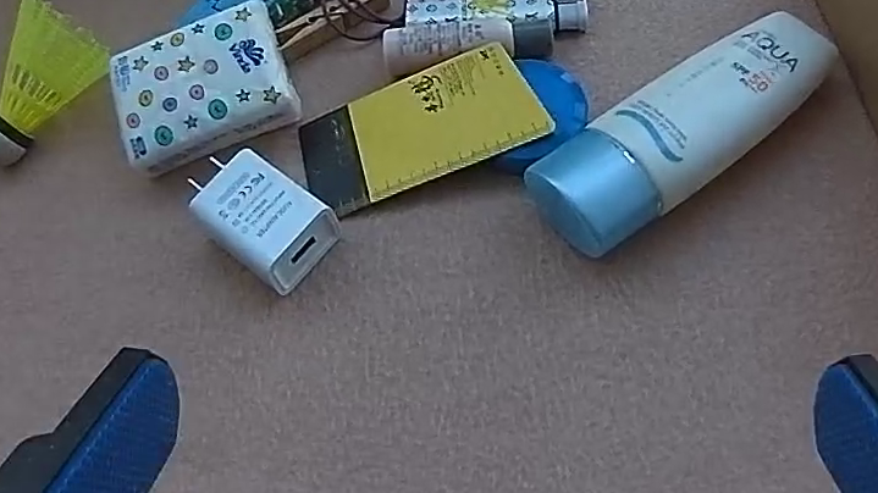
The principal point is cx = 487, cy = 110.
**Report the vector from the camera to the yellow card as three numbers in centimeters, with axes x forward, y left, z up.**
(29.1, 1.7, 0.0)

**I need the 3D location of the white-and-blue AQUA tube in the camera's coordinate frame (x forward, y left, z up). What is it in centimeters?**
(26.4, -6.7, 0.3)

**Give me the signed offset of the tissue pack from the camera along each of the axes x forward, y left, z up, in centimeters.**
(29.3, 11.8, 2.1)

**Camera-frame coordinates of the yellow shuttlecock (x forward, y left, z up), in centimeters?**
(30.7, 21.1, 3.0)

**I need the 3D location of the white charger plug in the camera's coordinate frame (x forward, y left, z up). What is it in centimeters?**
(26.2, 8.1, -2.9)

